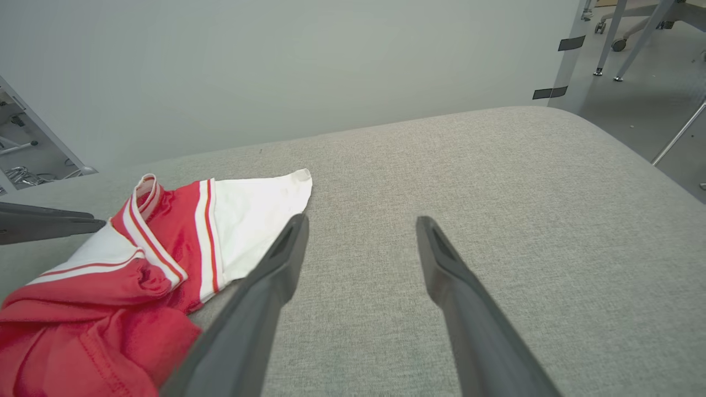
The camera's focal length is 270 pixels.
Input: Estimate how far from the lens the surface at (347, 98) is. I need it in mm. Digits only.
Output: 568
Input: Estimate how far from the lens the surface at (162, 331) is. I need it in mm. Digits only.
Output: 174
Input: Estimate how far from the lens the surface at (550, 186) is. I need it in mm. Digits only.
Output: 256
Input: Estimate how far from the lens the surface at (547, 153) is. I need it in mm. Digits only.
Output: 295
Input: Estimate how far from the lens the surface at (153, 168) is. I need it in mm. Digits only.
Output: 400
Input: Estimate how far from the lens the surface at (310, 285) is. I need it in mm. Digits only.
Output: 208
